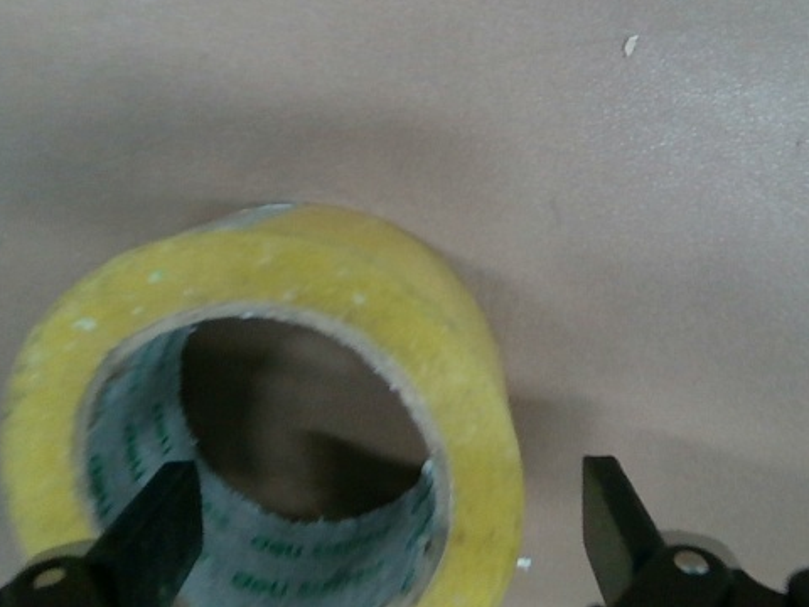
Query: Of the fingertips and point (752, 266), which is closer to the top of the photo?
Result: point (752, 266)
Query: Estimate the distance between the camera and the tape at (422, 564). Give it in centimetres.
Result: approx. 14.1cm
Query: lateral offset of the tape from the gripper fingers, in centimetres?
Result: right by 0.8cm
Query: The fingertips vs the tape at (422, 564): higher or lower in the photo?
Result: higher
